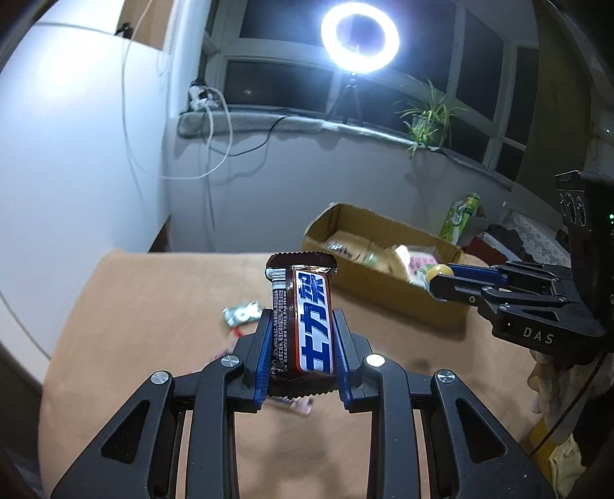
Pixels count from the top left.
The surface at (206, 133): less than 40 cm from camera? nope
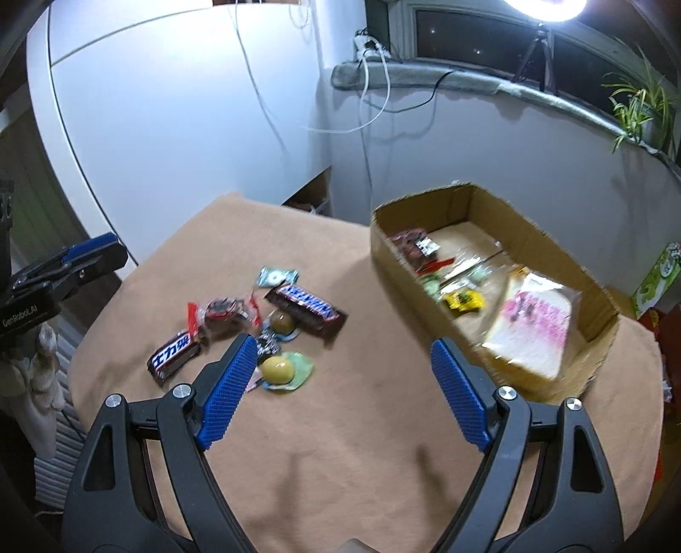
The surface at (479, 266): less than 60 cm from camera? yep
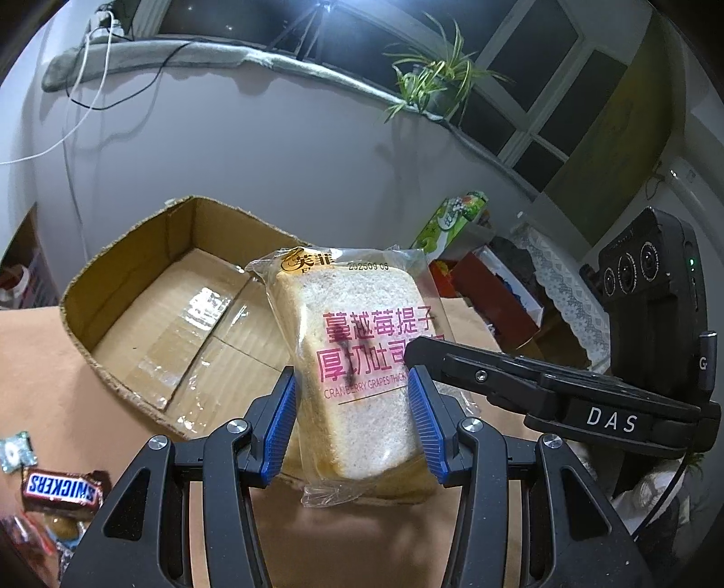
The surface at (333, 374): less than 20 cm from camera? yep
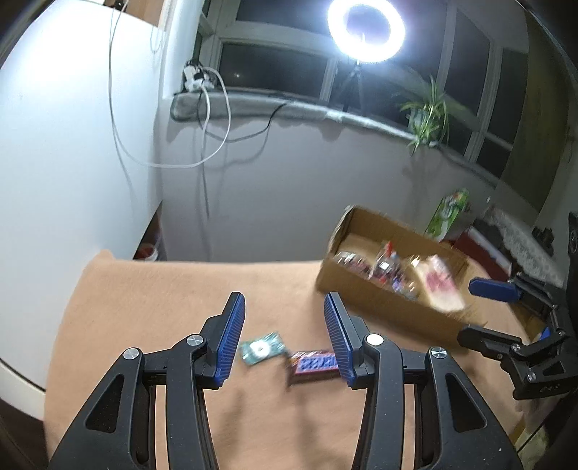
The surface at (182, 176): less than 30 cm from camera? nope
